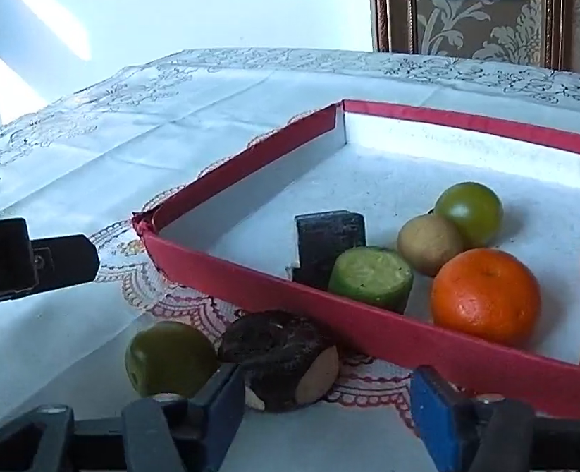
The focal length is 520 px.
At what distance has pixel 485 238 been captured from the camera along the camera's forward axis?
239mm

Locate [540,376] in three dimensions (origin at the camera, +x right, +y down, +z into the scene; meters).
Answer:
(0.080, 0.045, 0.150)

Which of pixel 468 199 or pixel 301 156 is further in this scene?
pixel 301 156

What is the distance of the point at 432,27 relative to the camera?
889mm

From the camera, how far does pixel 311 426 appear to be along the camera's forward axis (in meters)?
0.177

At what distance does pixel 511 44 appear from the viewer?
92.1 centimetres

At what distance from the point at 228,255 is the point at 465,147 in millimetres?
170

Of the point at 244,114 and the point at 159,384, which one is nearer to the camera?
the point at 159,384

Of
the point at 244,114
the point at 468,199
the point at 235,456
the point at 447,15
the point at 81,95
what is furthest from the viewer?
the point at 447,15

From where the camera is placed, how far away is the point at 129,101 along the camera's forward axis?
1.929 feet

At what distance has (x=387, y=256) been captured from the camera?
8.23 inches

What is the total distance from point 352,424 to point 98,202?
0.256 m

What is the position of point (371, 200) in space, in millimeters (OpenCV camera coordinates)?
(48, -21, 308)

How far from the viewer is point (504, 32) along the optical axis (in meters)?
0.906

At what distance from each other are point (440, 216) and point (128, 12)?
83.3 cm

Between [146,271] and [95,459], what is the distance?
0.199m

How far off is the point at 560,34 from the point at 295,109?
2.516 ft

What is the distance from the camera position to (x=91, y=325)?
0.239 m

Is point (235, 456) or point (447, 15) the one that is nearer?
point (235, 456)

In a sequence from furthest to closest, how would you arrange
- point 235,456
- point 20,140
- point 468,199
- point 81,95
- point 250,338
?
point 81,95, point 20,140, point 468,199, point 250,338, point 235,456

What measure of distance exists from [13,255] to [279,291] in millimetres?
104

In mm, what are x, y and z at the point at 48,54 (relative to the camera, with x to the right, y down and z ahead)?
(-466, -345, 887)

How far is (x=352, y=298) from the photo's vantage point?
198 millimetres
